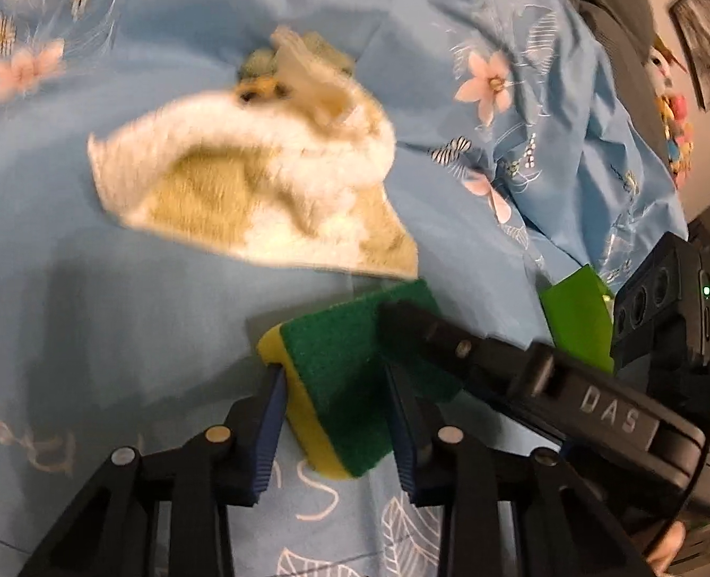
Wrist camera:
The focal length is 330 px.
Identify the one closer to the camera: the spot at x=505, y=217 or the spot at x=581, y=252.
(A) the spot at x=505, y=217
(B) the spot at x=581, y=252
A
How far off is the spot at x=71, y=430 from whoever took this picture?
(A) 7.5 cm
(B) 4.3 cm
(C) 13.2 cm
A
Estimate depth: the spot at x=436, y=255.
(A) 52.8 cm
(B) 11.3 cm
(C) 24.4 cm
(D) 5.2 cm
C
